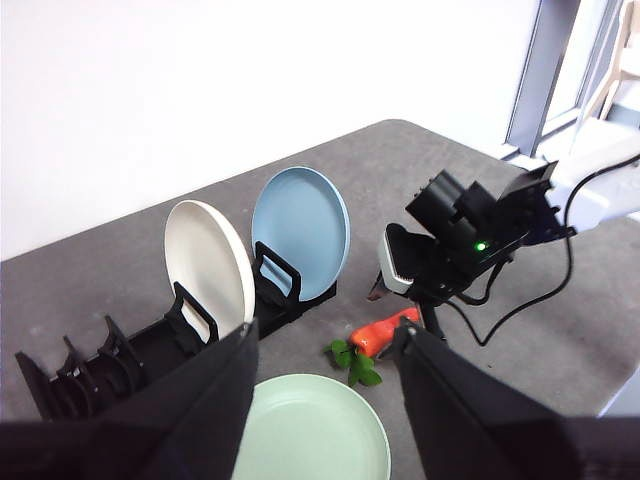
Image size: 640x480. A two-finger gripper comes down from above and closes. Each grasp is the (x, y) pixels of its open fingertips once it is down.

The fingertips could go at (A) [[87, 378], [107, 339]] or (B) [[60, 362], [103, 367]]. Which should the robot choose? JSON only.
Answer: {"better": "B", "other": "slips"}

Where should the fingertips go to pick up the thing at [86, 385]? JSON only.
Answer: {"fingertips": [[74, 374], [91, 362]]}

